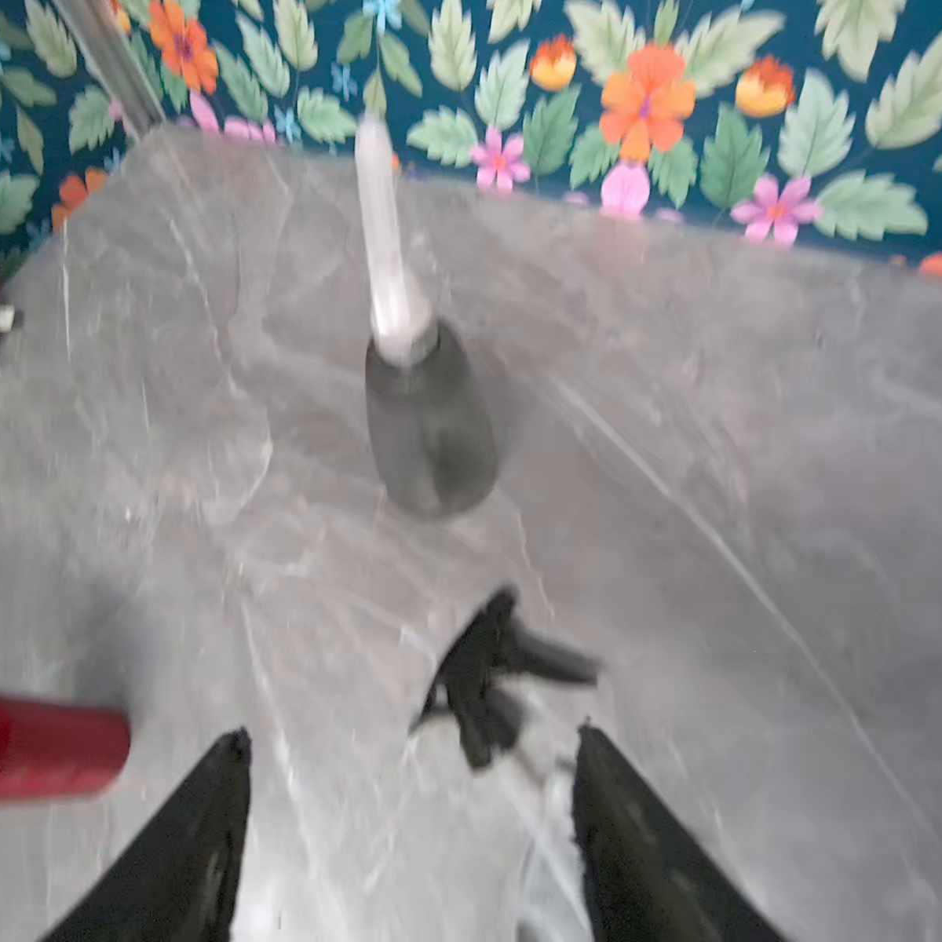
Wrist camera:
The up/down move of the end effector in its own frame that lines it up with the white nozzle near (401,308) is 3.9 centimeters up.
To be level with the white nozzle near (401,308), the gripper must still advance 17.3 centimeters.
